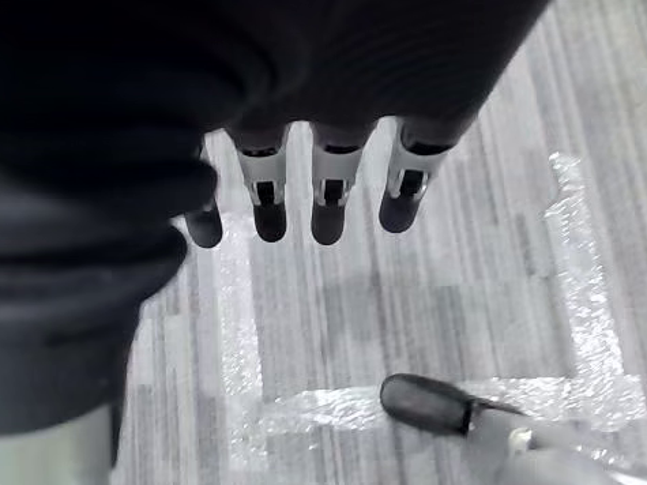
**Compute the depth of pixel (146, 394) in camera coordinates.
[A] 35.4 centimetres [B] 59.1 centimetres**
B

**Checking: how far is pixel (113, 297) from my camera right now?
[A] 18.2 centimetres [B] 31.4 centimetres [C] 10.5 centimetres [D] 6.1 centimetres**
D

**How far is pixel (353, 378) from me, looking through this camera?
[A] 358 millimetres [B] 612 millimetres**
B

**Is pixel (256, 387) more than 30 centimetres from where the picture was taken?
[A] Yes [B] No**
A

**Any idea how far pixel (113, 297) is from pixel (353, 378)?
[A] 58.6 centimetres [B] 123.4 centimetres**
A

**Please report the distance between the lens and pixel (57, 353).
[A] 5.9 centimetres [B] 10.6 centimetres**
A

